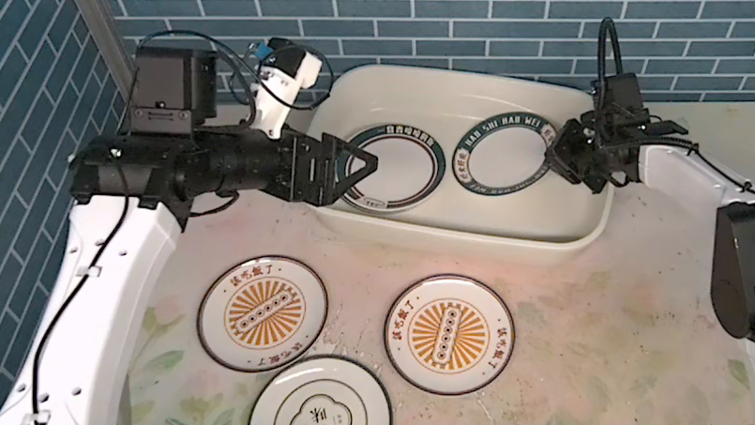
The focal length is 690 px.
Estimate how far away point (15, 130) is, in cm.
91.1
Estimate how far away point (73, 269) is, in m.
0.464
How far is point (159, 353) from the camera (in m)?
0.941
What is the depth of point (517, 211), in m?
1.083
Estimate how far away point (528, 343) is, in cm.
95.0
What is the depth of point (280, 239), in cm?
106.4
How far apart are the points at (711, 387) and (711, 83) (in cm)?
56.7
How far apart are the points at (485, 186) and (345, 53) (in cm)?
34.0
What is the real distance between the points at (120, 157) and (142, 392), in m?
0.522
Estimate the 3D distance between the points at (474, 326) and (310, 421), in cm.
24.7
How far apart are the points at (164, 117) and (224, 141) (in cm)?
6.4
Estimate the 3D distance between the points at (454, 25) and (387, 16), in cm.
11.1
